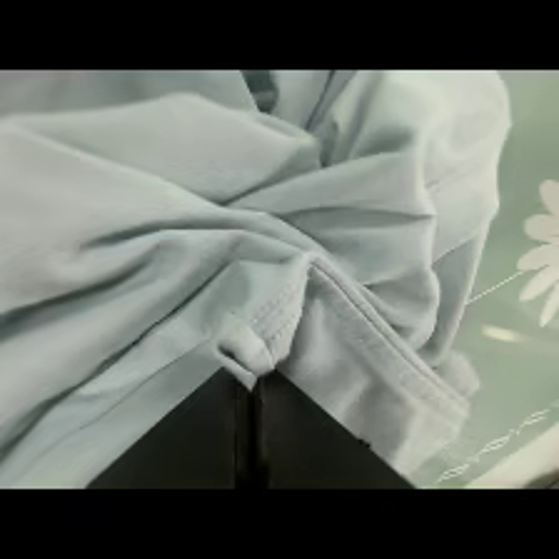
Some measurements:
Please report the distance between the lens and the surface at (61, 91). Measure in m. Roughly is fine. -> Approx. 0.18 m
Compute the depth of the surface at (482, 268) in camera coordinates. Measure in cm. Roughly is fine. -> Approx. 31 cm
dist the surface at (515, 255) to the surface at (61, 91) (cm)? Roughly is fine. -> Approx. 25 cm
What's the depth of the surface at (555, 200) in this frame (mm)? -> Approx. 321 mm
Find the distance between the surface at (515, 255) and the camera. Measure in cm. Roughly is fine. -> Approx. 32 cm
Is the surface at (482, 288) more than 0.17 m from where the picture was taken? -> Yes
